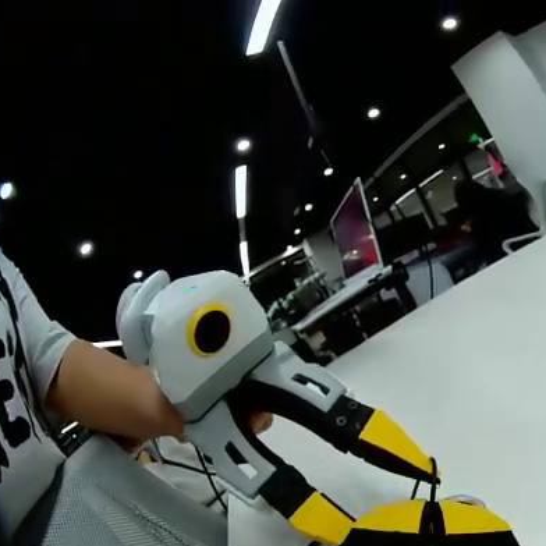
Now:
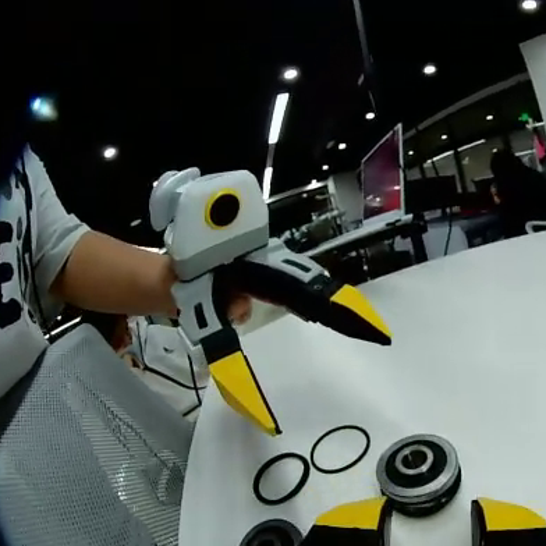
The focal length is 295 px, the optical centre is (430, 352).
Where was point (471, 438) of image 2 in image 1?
[494, 482]
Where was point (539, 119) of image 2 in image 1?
[488, 135]
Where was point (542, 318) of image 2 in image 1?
[538, 343]
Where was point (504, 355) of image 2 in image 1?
[510, 392]
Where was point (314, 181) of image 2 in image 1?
[289, 247]
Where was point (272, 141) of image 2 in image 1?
[240, 215]
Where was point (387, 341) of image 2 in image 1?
moved
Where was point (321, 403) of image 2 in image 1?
[345, 476]
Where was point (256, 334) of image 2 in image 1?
hidden
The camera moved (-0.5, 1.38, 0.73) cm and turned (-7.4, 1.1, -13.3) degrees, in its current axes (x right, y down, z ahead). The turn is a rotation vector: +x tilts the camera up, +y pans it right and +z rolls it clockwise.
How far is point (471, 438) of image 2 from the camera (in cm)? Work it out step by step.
Same point in image 1: (494, 482)
Lens distortion: too large to triangulate
Estimated depth ≈ 17.1 cm
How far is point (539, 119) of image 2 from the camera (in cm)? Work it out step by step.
Same point in image 1: (488, 135)
Lens distortion: too large to triangulate
Estimated depth ≈ 238.2 cm
